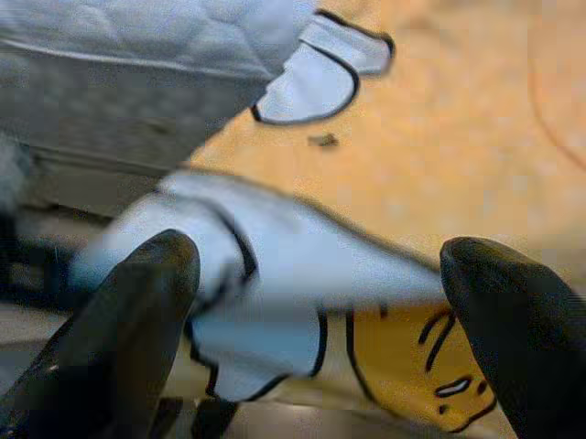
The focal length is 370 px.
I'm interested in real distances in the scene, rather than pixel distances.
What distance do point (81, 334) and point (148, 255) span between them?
24 mm

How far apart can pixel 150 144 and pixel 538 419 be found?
616 mm

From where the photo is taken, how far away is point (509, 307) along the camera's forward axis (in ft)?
0.242

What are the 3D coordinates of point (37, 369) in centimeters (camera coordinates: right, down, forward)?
(-4.0, 2.4, 5.8)

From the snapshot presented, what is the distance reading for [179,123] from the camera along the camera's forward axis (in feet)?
1.722

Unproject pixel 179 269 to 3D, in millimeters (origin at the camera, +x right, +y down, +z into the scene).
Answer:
(-26, 12, 85)

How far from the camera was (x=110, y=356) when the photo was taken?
0.189ft

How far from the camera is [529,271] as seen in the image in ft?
0.244

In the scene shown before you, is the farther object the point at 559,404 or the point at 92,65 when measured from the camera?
the point at 92,65

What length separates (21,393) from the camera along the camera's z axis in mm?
56

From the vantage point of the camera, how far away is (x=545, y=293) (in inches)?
2.68

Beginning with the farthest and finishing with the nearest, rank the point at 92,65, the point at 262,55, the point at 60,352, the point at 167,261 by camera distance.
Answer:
1. the point at 92,65
2. the point at 262,55
3. the point at 167,261
4. the point at 60,352

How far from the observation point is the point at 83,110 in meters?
0.586

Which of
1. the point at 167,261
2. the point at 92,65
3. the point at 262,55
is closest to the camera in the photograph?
the point at 167,261

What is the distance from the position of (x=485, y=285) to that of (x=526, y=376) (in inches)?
0.74

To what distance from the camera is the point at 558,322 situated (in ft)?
0.206

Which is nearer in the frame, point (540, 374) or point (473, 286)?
point (540, 374)

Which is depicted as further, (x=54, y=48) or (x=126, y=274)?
(x=54, y=48)

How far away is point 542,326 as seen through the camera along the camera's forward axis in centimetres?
6.5

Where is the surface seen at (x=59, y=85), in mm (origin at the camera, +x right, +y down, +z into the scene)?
(-352, -200, 555)

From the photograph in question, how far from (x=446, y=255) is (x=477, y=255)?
14mm

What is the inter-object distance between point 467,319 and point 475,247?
18mm

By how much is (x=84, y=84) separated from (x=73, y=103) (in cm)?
7.2
